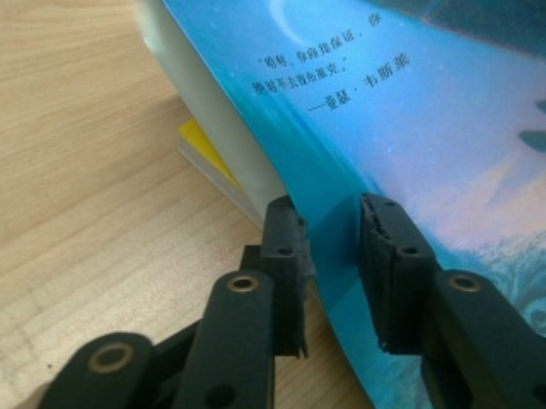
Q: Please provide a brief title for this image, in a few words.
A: Robotic Gripper at a Tabletop
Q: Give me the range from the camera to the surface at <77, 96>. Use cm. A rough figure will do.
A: 17 centimetres
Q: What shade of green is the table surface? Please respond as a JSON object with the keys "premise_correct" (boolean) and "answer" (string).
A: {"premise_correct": false, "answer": "The table surface is not green; it is a light wood colour."}
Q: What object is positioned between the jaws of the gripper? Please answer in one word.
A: Book
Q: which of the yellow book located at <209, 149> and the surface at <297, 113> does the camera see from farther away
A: the yellow book located at <209, 149>
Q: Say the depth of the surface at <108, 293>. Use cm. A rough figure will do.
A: 14 centimetres
